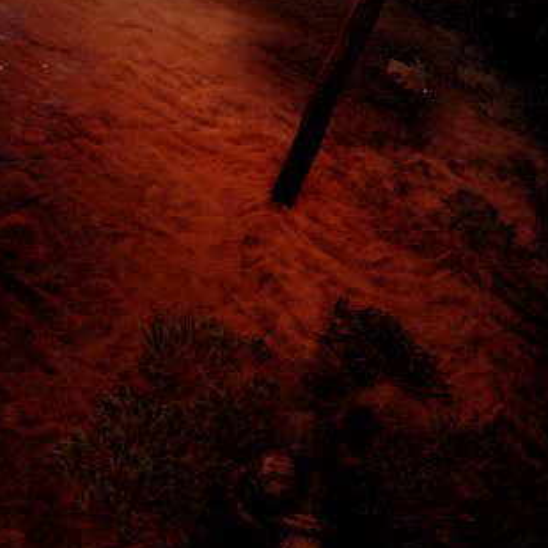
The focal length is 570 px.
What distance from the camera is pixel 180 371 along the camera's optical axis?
270 centimetres

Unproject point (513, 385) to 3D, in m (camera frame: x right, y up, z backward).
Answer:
(1.39, -0.68, -3.55)

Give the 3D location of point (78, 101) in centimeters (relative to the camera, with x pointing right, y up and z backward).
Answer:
(-147, 127, -417)

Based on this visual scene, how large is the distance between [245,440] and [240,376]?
0.42 meters

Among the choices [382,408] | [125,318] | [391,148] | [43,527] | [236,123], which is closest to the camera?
[43,527]

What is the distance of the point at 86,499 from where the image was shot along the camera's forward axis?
199 centimetres

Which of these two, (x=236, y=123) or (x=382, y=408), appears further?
(x=236, y=123)

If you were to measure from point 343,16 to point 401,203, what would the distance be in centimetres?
431

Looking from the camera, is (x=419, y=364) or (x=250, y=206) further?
(x=250, y=206)

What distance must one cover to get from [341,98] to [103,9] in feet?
8.08

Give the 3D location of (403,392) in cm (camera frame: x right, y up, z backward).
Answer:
(68, -65, -315)

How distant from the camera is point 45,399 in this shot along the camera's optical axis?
232 cm

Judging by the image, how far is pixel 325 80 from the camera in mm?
3545

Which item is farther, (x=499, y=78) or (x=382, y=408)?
(x=499, y=78)

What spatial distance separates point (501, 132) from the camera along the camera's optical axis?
6.69 meters

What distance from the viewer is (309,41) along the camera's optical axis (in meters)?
6.75

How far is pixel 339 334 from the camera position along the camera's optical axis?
10.3ft

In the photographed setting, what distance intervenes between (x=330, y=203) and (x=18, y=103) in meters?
2.34

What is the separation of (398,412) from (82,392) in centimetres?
162

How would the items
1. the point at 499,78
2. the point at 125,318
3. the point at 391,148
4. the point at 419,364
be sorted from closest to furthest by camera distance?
the point at 125,318 < the point at 419,364 < the point at 391,148 < the point at 499,78

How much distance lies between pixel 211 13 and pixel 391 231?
362 centimetres

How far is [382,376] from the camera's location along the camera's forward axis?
10.4 feet

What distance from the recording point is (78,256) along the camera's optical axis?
3024 millimetres
